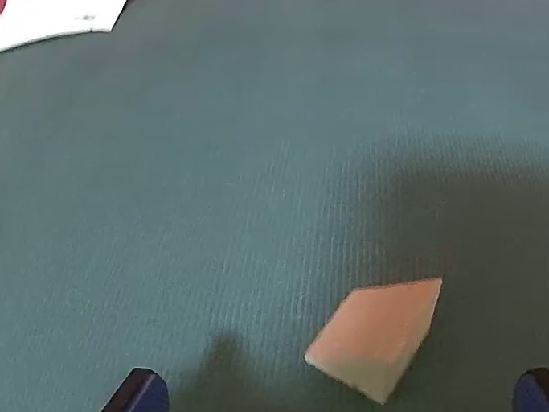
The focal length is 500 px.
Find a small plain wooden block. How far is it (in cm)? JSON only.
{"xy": [374, 333], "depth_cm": 14.9}
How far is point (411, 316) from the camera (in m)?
0.153
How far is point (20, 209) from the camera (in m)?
0.192
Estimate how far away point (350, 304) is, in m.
0.160
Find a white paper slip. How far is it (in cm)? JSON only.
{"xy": [83, 6], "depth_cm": 33.0}
